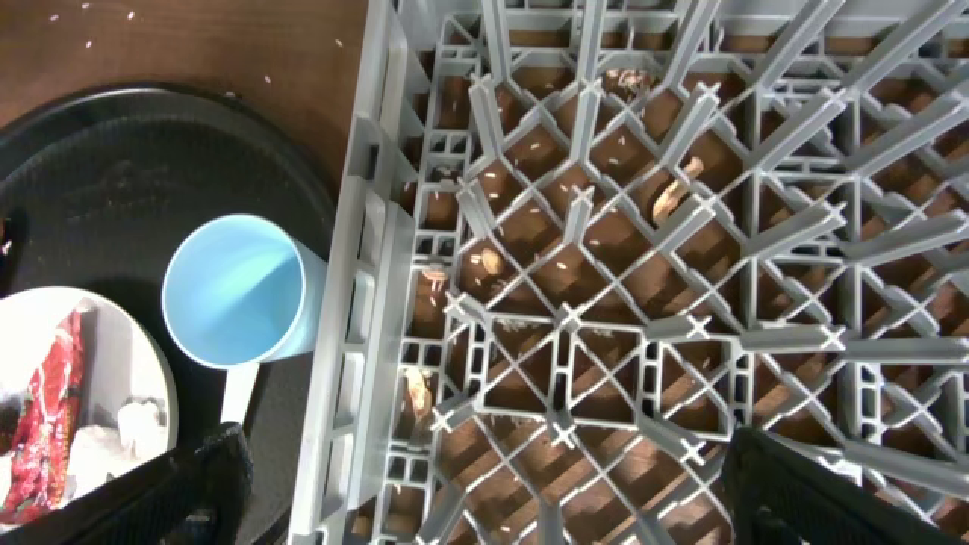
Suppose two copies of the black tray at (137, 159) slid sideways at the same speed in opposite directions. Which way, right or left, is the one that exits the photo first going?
Left
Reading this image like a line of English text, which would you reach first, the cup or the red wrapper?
The red wrapper
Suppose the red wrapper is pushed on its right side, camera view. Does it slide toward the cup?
No
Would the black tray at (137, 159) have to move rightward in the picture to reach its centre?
Yes
